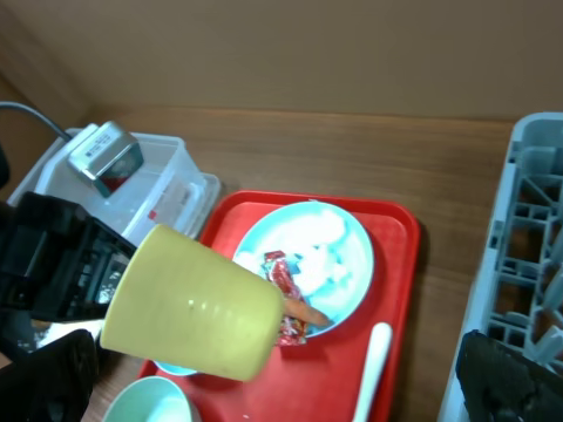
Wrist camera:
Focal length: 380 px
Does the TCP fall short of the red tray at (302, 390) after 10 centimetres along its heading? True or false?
true
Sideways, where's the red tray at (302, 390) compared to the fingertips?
right: 3 centimetres
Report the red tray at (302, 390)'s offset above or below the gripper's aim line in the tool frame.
down: 28 centimetres
